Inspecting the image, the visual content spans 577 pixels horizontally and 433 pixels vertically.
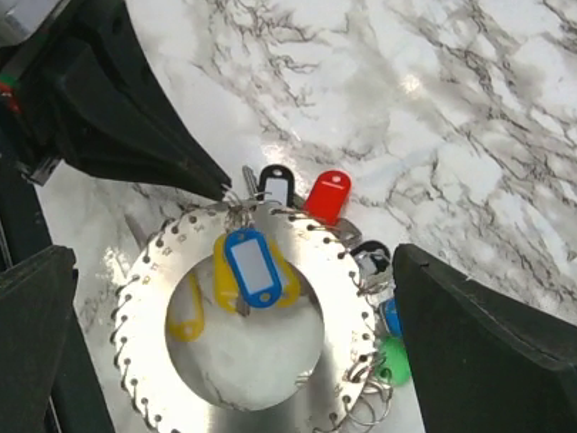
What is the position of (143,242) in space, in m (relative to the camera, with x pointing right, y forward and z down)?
(-0.095, 0.360, 0.017)

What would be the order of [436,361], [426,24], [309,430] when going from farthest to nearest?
[426,24]
[309,430]
[436,361]

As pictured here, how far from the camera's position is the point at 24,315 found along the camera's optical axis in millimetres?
114

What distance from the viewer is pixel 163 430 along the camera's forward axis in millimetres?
295

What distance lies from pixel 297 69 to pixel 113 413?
0.833 ft

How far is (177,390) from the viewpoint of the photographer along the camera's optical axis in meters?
0.299

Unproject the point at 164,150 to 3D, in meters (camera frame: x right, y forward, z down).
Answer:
(-0.060, 0.267, -0.032)

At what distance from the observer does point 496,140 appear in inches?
13.99

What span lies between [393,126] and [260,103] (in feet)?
0.305

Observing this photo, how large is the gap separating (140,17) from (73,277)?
13.33 inches

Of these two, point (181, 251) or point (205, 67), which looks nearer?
point (181, 251)

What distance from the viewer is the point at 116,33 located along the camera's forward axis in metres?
0.227

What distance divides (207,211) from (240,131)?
0.085 meters

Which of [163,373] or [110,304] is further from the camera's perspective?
[110,304]

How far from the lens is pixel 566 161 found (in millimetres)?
344

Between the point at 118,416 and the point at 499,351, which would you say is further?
the point at 118,416

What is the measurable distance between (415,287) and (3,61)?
0.570 feet

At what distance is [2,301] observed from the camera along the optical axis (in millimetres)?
105

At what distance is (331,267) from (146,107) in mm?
132

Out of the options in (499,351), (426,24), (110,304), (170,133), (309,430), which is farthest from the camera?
(426,24)

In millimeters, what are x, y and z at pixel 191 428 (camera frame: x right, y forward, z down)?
(-51, 296, 111)

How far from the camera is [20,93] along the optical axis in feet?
0.672

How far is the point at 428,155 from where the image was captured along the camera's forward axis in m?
0.357
